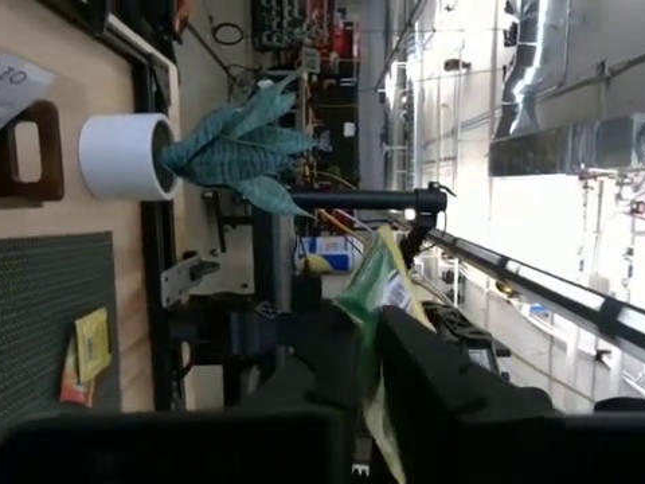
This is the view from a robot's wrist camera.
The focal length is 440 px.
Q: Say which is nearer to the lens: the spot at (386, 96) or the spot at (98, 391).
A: spot at (98, 391)
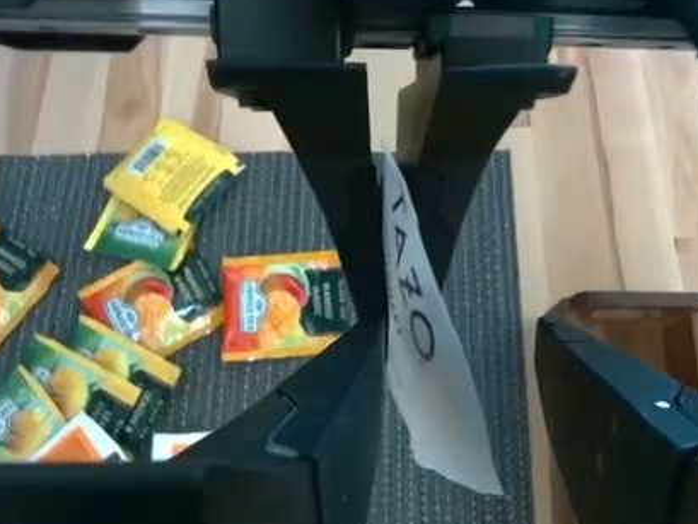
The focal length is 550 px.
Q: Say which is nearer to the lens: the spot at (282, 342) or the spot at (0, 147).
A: spot at (282, 342)
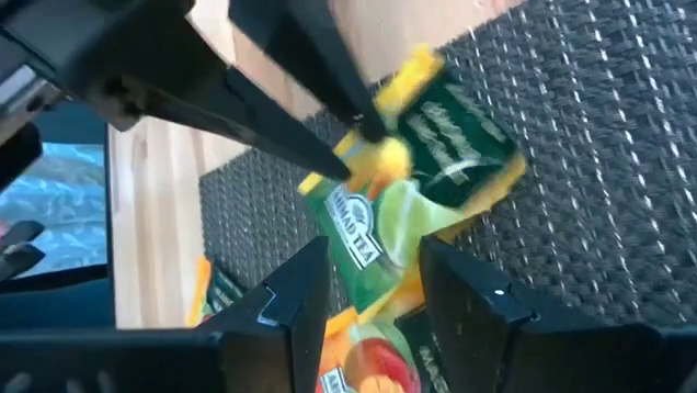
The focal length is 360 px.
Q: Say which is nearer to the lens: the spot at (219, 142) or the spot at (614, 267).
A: spot at (614, 267)
